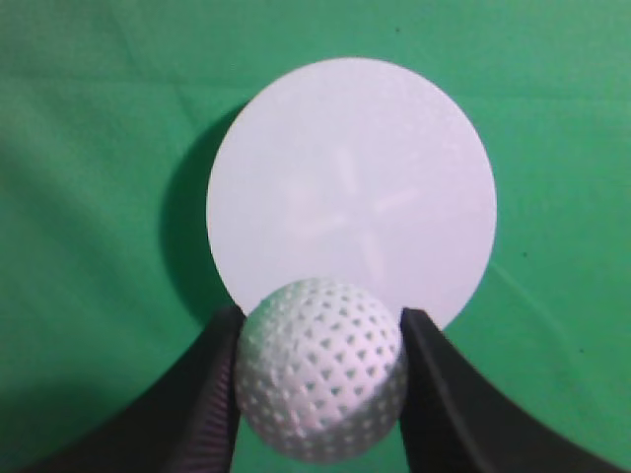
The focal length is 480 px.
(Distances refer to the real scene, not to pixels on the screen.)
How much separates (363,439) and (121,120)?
0.540ft

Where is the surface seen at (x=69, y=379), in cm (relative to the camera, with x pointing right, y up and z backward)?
(-10.0, -6.5, -20.0)

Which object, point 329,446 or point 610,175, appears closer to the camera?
point 329,446

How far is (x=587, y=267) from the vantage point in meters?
0.205

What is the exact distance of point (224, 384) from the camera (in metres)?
0.089

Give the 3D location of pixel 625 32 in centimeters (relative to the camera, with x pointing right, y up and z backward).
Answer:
(13.1, 8.0, -20.7)

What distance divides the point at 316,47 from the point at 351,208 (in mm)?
70

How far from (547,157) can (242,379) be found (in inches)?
6.57

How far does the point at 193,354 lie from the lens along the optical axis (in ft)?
0.306

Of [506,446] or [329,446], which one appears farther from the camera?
[329,446]

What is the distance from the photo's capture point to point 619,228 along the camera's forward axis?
0.206 meters

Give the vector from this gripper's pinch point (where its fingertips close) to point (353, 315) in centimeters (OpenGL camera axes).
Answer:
(0.6, 1.2, 2.0)

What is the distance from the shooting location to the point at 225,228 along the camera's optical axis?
0.632 feet

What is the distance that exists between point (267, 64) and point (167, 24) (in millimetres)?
45

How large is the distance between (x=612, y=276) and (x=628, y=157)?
0.166 feet

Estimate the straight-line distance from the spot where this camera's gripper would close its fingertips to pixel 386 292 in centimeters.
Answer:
8.4

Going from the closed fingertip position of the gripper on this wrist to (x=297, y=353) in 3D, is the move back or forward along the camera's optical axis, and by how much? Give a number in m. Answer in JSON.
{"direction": "back", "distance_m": 0.025}

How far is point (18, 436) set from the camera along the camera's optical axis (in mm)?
199

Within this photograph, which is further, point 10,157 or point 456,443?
point 10,157

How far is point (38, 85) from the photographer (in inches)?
8.00

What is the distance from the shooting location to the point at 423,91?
19.9cm

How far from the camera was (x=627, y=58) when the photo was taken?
0.206 meters

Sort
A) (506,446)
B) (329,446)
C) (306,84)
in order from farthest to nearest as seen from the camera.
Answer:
1. (306,84)
2. (329,446)
3. (506,446)

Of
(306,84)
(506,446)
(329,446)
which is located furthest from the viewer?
(306,84)

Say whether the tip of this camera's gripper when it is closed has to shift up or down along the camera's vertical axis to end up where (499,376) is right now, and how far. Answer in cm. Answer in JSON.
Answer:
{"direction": "down", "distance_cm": 3.4}

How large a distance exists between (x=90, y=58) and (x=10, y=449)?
0.164m

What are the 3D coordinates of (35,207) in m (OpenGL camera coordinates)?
(-0.115, 0.005, -0.202)
